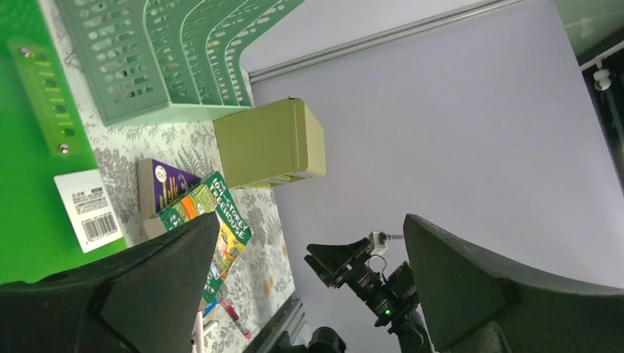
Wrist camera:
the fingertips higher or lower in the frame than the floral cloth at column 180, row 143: lower
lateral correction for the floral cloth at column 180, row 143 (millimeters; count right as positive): -223
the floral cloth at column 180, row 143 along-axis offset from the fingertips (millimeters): 307
